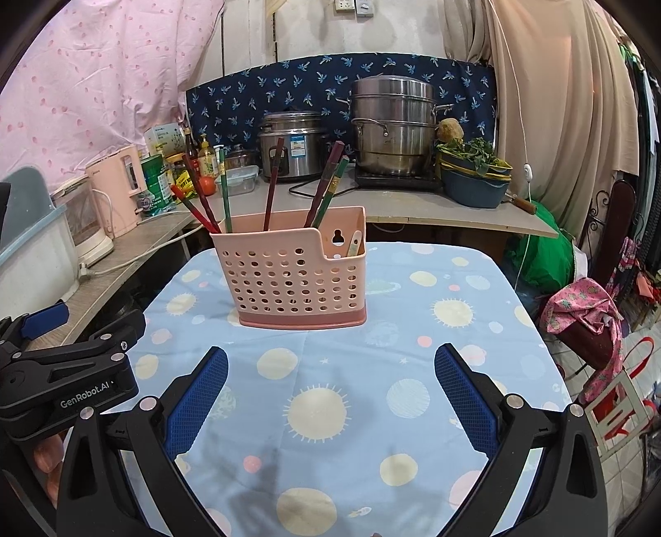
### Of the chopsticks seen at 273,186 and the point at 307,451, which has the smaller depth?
The point at 307,451

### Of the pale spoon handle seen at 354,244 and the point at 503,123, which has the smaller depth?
The pale spoon handle seen at 354,244

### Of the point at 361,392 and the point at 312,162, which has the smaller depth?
The point at 361,392

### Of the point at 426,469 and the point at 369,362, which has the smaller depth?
The point at 426,469

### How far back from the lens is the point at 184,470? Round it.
7 in

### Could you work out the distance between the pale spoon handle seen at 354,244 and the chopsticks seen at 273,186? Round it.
5 in

